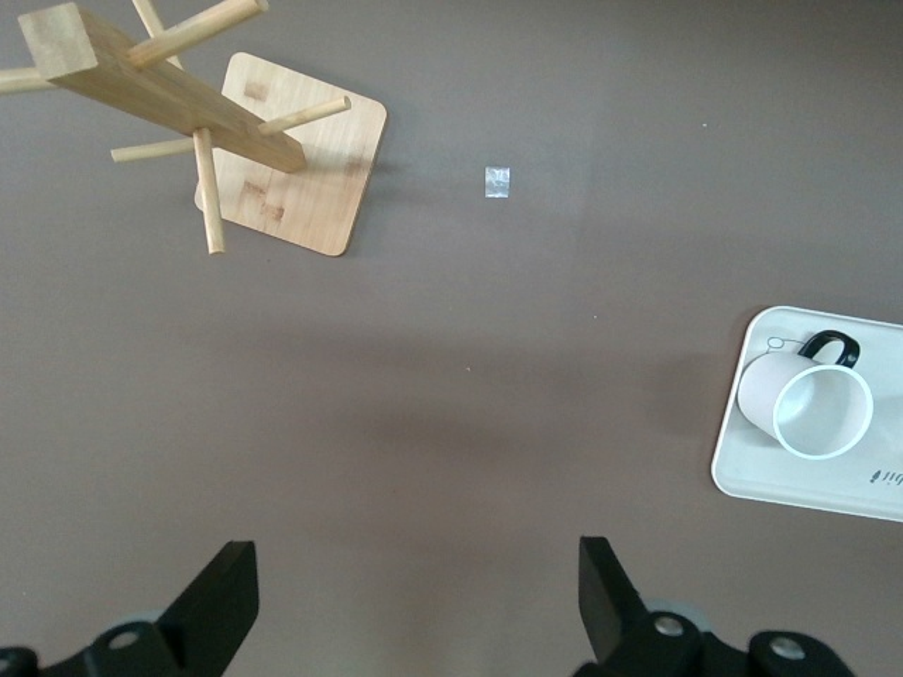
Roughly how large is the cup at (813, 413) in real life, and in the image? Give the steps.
Physical size ≈ 10.9 cm
Endpoints: (789, 353), (832, 458)
Size in pixels = √((832 - 789)² + (458 - 353)²) = 113 px
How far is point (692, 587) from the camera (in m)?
0.649
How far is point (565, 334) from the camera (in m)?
0.591
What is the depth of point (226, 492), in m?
0.624
